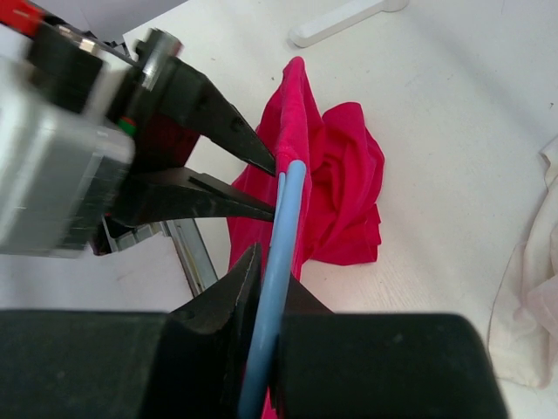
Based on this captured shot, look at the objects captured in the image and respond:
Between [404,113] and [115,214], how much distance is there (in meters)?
0.469

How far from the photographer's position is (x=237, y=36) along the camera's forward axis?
0.602 m

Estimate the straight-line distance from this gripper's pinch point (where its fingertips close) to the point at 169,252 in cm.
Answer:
39.2

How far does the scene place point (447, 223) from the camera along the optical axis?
45.4cm

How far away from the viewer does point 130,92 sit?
14.3 centimetres

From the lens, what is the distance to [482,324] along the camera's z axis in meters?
0.414

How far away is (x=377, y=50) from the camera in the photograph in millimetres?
547

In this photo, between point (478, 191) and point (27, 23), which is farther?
point (478, 191)

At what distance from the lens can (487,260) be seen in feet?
1.422

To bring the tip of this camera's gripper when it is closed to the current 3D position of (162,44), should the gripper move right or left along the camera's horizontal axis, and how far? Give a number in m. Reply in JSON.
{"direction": "left", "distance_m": 0.043}

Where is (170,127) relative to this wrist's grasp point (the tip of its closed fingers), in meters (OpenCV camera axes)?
(-0.048, -0.060, 0.021)

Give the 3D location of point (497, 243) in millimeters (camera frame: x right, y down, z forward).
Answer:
(282, 37, 437)

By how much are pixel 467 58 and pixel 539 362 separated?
0.427 metres

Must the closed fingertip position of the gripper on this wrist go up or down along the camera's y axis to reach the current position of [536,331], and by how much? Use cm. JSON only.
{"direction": "down", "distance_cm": 11.8}

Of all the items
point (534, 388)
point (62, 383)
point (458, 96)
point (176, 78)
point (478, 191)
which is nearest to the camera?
point (62, 383)

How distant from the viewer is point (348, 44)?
1.835 ft

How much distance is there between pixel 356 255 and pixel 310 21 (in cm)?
39.3

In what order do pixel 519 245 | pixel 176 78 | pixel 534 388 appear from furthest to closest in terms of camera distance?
pixel 519 245 → pixel 534 388 → pixel 176 78

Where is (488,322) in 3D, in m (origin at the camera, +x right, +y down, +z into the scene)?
(0.256, 0.132, 0.414)

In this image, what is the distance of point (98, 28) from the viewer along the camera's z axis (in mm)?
655

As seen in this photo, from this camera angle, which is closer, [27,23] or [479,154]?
[27,23]

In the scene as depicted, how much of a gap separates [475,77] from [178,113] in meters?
0.518

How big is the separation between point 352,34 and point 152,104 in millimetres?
521

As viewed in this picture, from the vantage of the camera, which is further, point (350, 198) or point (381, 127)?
point (381, 127)

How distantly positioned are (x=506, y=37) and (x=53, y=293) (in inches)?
31.47

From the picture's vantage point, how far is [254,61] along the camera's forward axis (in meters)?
0.582

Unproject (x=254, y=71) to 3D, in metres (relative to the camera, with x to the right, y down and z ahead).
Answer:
(-0.043, -0.242, 0.576)
